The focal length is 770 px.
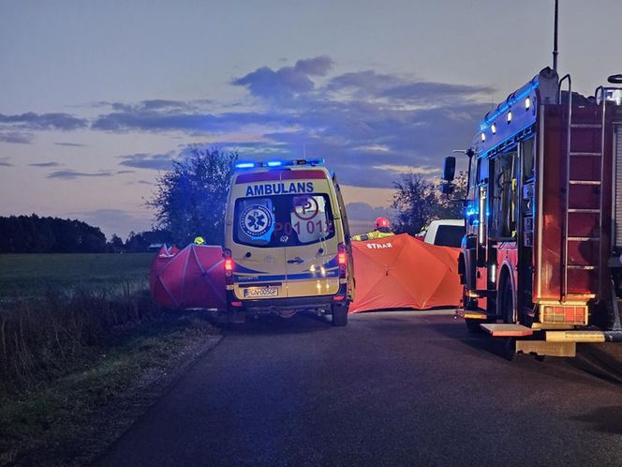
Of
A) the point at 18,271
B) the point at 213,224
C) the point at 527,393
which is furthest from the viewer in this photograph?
the point at 18,271

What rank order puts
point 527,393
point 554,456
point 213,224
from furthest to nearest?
point 213,224 → point 527,393 → point 554,456

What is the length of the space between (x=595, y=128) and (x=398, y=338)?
17.8 feet

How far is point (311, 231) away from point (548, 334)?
5.76 metres

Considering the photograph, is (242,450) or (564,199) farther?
(564,199)

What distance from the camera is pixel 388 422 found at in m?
7.15

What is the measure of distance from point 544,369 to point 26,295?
60.1 ft

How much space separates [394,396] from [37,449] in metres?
3.71

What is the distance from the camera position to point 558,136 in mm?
9305

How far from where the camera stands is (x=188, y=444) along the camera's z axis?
259 inches

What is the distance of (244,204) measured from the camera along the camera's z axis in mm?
14133

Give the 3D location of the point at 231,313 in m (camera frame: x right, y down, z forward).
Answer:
(-1.51, 1.52, 14.62)

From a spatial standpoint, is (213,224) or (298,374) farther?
(213,224)

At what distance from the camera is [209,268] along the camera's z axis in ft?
58.3

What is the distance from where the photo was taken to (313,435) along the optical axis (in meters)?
6.72

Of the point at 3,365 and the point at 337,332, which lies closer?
the point at 3,365

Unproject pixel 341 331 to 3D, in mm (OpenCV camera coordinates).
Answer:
(570, 1832, 14383)

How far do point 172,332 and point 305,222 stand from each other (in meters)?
3.18

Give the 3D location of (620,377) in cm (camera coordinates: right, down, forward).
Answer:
(381, 177, 947)

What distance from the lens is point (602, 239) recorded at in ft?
30.4

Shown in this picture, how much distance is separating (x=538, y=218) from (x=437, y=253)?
9.55 metres

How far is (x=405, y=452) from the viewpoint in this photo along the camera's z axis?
6.14 metres

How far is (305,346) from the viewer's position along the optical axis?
1241 cm
